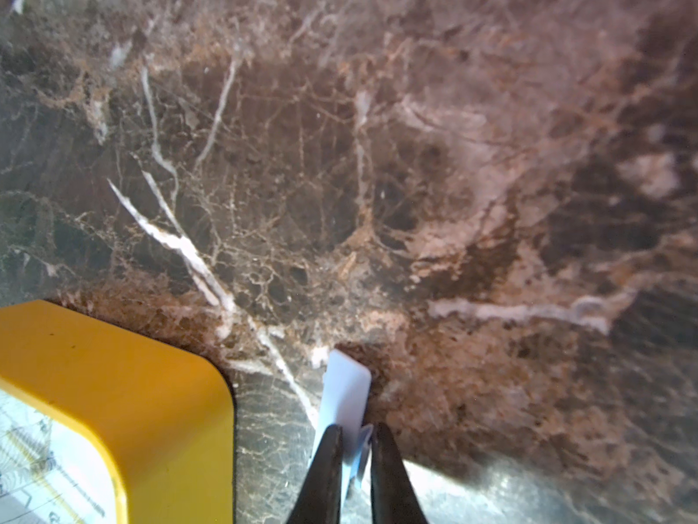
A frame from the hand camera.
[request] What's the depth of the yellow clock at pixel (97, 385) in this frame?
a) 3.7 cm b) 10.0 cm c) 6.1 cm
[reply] b
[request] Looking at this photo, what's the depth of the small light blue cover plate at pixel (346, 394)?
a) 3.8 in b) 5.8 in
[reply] a
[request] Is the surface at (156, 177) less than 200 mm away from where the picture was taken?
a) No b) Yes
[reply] b
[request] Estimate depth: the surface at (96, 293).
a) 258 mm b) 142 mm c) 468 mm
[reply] b
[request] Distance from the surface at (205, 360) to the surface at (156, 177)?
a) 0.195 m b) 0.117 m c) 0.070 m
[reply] c
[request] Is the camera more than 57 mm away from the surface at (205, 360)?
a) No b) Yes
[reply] b
